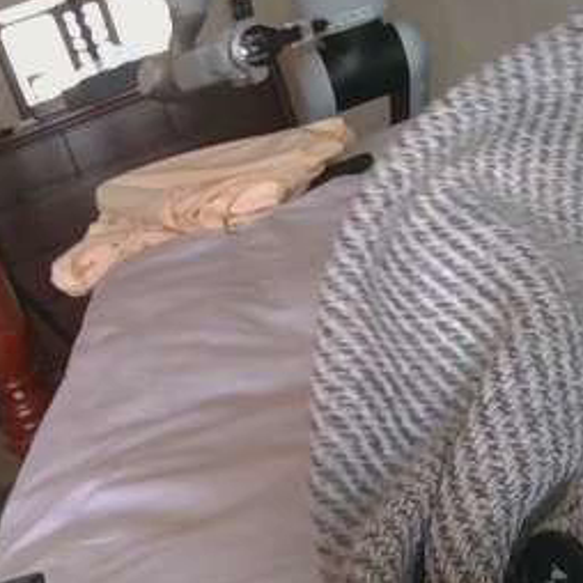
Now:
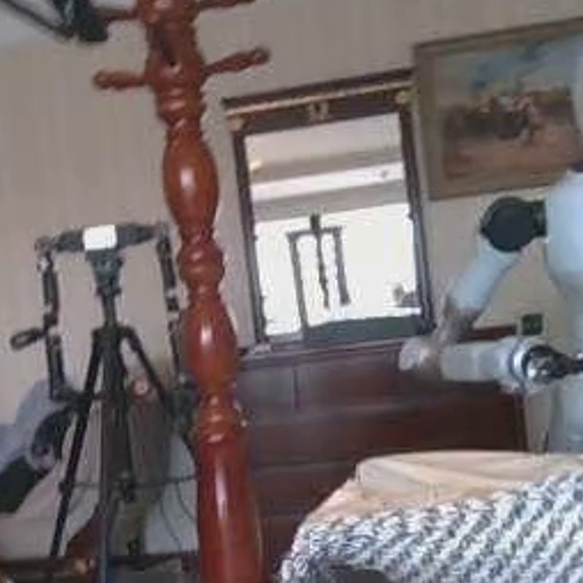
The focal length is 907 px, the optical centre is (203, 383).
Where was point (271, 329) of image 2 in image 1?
[35, 101]
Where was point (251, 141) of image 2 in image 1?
out of view
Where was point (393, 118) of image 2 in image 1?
out of view
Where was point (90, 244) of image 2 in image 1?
out of view
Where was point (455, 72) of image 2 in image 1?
out of view
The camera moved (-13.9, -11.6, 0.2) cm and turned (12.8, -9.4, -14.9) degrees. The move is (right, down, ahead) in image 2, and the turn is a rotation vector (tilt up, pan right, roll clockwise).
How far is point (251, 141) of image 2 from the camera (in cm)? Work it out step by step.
In image 1: out of view, so can't triangulate
Depth by eye ≈ 357.5 cm
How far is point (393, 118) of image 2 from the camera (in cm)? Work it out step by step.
In image 1: out of view, so can't triangulate
Depth by eye ≈ 348.8 cm
